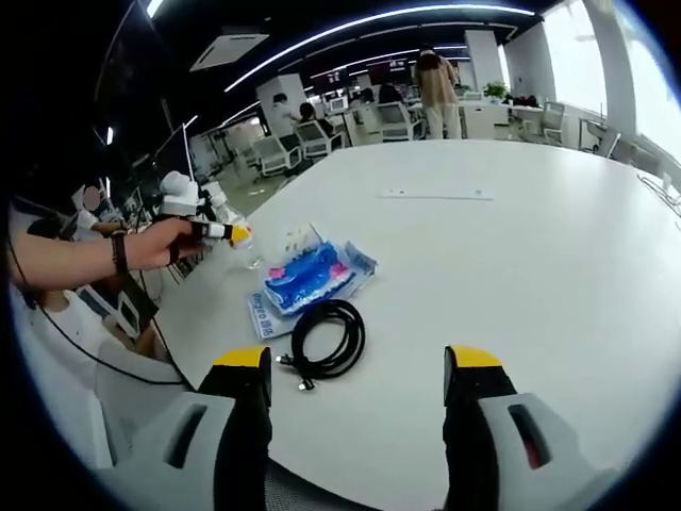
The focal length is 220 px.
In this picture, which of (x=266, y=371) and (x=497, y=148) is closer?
(x=266, y=371)

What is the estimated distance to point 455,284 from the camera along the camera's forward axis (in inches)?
11.43

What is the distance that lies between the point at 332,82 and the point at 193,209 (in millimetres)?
3615

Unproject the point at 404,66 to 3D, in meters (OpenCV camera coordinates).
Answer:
(0.757, -2.571, 2.352)

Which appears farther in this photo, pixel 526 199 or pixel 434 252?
pixel 526 199

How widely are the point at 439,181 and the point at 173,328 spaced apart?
0.752 metres

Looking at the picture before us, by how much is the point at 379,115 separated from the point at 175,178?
270.1 centimetres

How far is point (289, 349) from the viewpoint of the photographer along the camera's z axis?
275 millimetres

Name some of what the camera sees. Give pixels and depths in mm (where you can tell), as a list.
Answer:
- cable (326, 341)
- tissue pack (309, 275): 349 mm

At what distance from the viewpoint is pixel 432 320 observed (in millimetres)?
258

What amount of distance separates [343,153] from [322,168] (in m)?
0.206

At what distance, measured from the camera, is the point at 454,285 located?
29.0cm

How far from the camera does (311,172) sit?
92.0cm

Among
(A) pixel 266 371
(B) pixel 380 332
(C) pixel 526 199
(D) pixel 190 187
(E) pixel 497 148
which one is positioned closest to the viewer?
(A) pixel 266 371

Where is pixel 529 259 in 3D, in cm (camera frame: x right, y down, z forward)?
(28.5, 1.8, 27.7)

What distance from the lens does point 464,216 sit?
1.337 feet

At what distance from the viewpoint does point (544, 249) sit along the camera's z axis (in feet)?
0.912

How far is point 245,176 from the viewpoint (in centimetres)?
449.8
